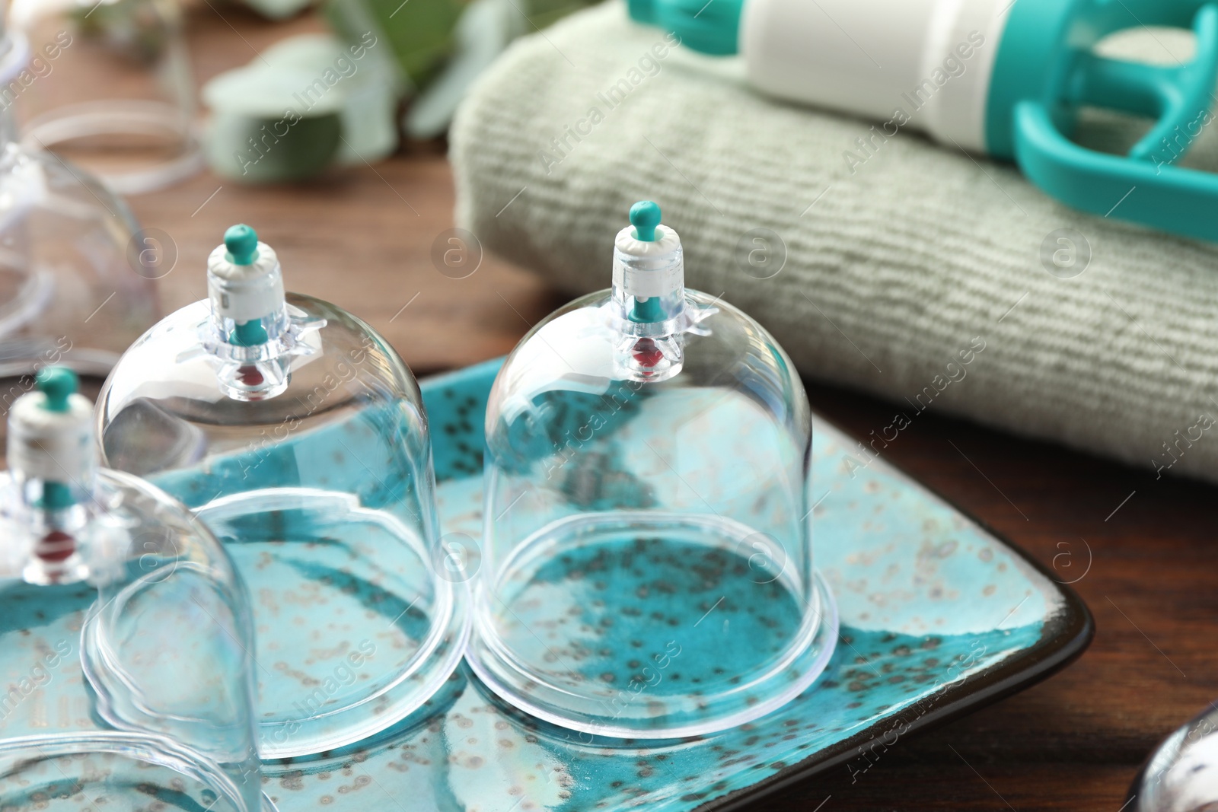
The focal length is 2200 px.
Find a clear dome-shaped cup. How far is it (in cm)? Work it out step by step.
Location: (298, 493)
Endpoints: (211, 256), (393, 720)
Size in the image = sqrt((393 - 211)^2 + (720 - 256)^2) = 498 px
Actual size ≈ 7.6 cm
Depth = focal length * actual size / size in the image = 2200 * 7.6 / 498 = 33.6 cm
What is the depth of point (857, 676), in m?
0.332
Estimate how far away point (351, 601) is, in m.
0.341
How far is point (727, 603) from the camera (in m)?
0.344
